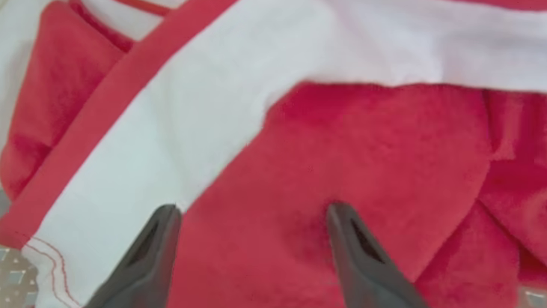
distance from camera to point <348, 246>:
8.8 cm
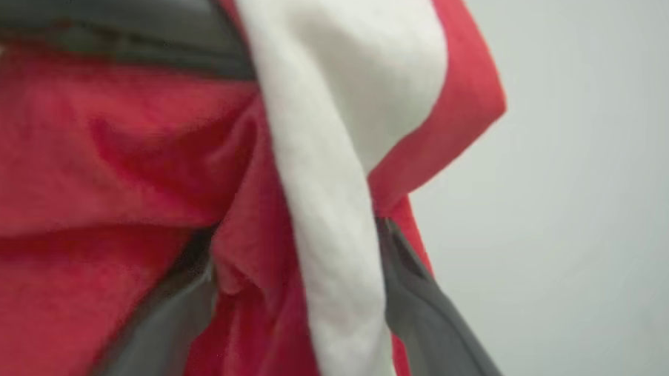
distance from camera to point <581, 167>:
52.5 cm
